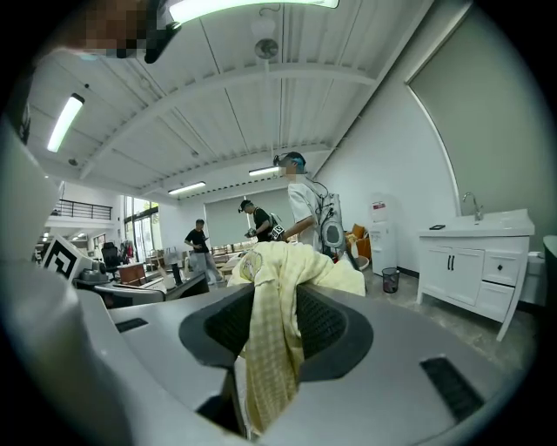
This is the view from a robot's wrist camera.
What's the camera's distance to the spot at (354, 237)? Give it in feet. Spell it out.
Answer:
Five feet.
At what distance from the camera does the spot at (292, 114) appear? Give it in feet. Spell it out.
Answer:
Six feet.
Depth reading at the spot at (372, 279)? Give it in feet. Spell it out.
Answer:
Five feet.
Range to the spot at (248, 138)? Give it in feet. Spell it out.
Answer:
Seven feet.
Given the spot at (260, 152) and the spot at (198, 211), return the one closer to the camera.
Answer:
The spot at (260, 152).
